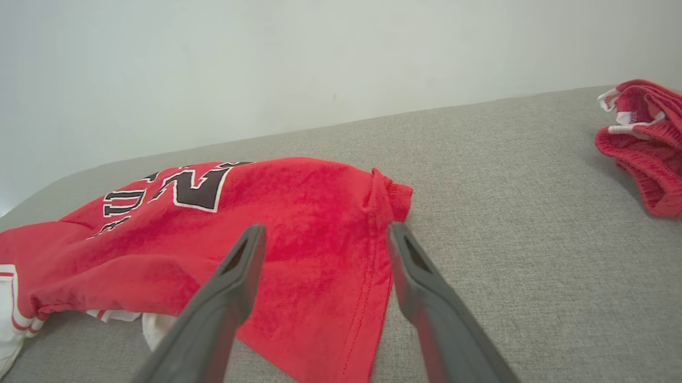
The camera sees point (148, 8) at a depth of 56.4 centimeters.
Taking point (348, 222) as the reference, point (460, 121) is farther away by 16.7 centimeters.
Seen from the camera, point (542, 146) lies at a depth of 28.7 centimeters.
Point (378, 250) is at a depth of 20.0 centimeters.
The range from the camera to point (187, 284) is 18.2 centimeters.
